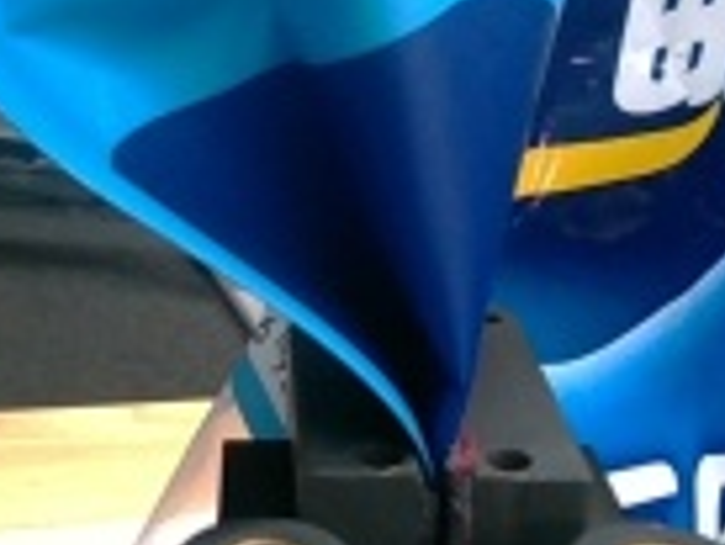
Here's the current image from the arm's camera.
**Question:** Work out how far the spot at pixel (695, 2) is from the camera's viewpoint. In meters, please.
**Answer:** 0.129 m

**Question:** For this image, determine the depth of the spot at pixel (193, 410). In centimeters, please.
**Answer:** 54.9 cm

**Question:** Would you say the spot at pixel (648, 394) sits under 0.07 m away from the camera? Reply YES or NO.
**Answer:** NO

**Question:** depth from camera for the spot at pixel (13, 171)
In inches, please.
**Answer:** 83.3 in

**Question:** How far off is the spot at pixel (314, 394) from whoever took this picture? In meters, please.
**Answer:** 0.092 m

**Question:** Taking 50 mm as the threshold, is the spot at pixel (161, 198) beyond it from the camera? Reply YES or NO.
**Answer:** YES

